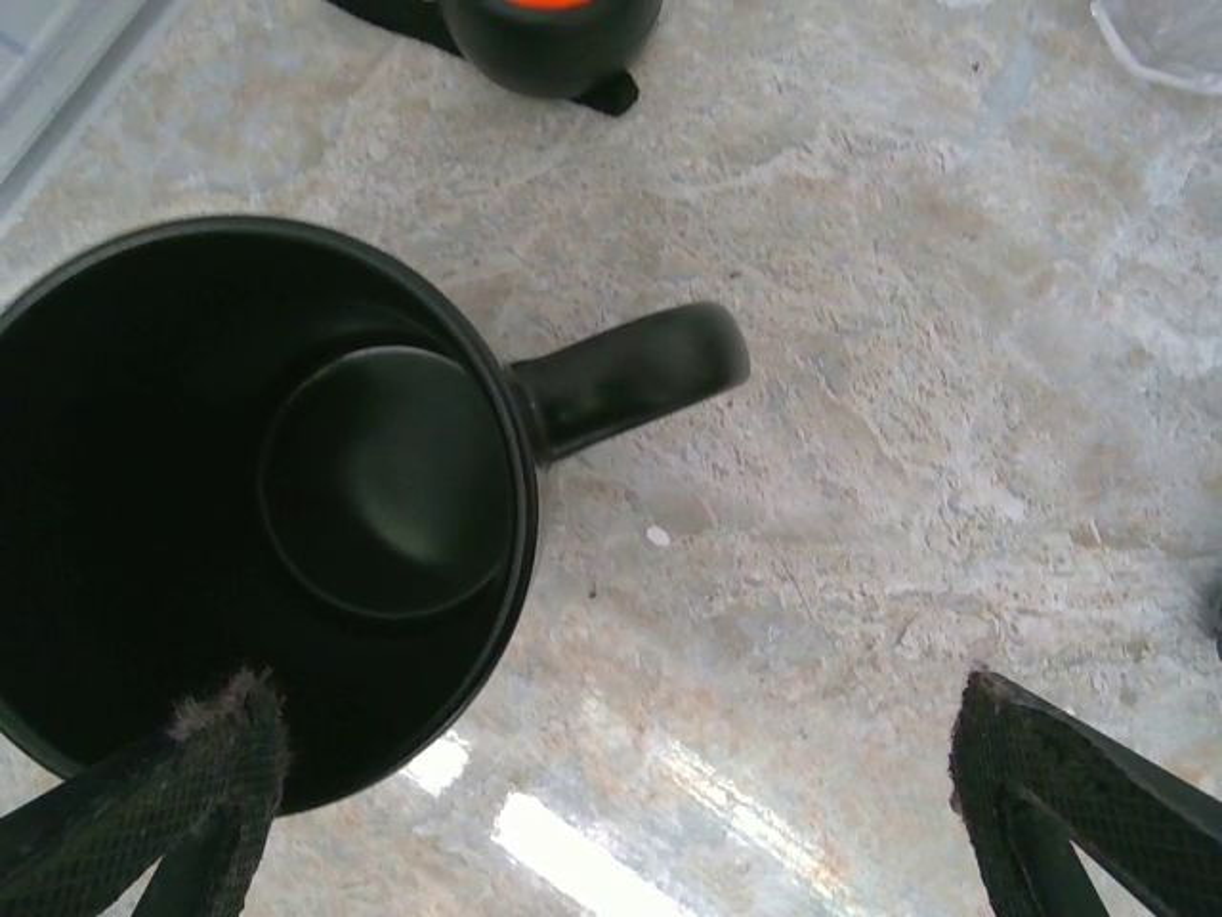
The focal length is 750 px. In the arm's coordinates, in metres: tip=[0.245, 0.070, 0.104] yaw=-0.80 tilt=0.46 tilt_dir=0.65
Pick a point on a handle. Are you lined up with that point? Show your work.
Handle: at (642, 371)
Going straight down, the gripper lands at: (594, 579)
Gap right in the picture ≈ 0.006 m
Gap up in the picture ≈ 0.047 m
Picture right, in the arm's axes = (cos(yaw), sin(yaw)) = (cos(-0.80), sin(-0.80)) = (0.697, -0.717)
Picture up, in the arm's axes = (-sin(yaw), cos(yaw)) = (0.717, 0.697)
Move = gap right × picture right + gap up × picture up = 0.006 × (0.697, -0.717) + 0.047 × (0.717, 0.697) = (0.038, 0.028) m
Goal = tip + move = (0.245, 0.070) + (0.038, 0.028) = (0.283, 0.098) m
Distance to move = √(0.038² + 0.028²) = 0.047 m
Lined up (within 0.02 m)? 0.047 ≥ 0.02, so no
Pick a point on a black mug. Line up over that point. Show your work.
Black mug: at (273, 459)
Going straight down, the gripper lands at: (594, 579)
Gap right in the picture ≈ -0.080 m
Gap up in the picture ≈ 0.033 m
Picture right, in the arm's axes = (cos(yaw), sin(yaw)) = (cos(-0.80), sin(-0.80)) = (0.697, -0.717)
Picture up, in the arm's axes = (-sin(yaw), cos(yaw)) = (0.717, 0.697)
Move = gap right × picture right + gap up × picture up = -0.080 × (0.697, -0.717) + 0.033 × (0.717, 0.697) = (-0.032, 0.080) m
Goal = tip + move = (0.245, 0.070) + (-0.032, 0.080) = (0.213, 0.150) m
Distance to move = √((-0.032)² + 0.080²) = 0.086 m
Lined up before moving (within 0.02 m)? 0.086 ≥ 0.02, so no
